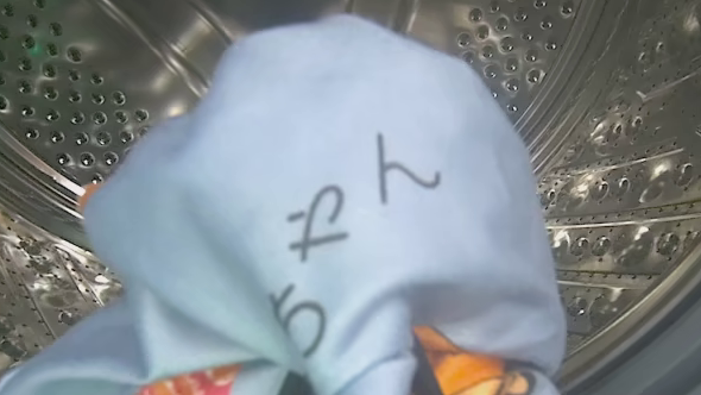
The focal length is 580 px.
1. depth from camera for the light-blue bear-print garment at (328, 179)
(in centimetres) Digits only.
8.8
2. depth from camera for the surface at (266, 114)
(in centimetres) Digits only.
9.1
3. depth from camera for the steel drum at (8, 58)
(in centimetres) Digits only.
40.5
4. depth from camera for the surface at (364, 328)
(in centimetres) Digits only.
8.2
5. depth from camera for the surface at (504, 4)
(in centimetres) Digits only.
42.7
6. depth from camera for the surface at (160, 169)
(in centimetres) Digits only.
9.2
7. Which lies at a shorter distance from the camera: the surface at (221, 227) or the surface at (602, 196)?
surface at (221, 227)
